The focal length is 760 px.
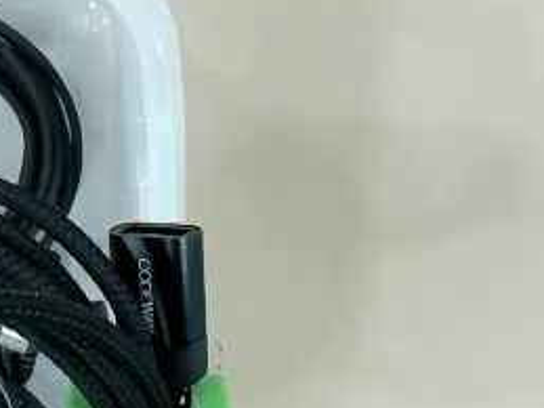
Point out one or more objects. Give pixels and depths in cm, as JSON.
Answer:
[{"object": "slim black connector", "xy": [164, 291], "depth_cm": 13.5}]

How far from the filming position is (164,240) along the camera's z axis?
5.21 inches

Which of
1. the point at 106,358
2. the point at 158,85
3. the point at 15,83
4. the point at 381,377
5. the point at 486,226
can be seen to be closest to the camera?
the point at 106,358

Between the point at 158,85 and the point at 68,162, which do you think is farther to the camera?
the point at 68,162

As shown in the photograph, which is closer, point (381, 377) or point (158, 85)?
point (158, 85)

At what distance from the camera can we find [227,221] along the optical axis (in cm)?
34.5

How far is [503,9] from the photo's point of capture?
1.051 feet

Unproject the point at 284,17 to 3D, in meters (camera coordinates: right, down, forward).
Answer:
(0.007, -0.078, 0.313)

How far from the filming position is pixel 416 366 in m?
0.39

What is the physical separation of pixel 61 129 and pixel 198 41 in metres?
0.07

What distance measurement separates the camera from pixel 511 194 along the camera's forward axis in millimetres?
354

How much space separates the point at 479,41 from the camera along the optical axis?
325mm

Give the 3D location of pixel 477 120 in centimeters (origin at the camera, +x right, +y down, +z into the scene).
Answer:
(9.5, -3.8, 33.9)

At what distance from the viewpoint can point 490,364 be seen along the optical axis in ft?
1.28

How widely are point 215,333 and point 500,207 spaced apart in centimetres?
15.1

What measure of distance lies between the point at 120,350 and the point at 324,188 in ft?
0.74

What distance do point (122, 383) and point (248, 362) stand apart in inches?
9.98

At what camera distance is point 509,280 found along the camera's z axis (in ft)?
1.22
